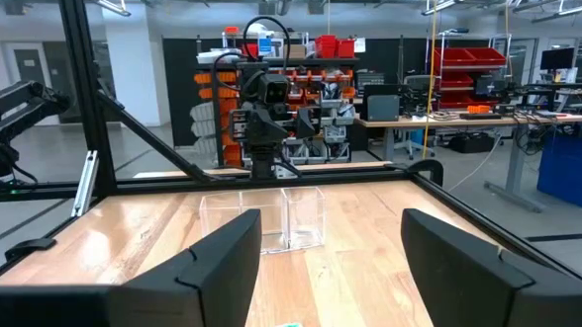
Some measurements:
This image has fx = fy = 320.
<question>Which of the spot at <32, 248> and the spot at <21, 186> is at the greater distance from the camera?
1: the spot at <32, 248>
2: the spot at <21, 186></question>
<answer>2</answer>
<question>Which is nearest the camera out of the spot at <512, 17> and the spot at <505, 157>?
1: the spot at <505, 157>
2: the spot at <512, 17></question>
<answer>1</answer>
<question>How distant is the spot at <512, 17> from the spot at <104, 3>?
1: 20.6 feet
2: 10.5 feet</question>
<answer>1</answer>
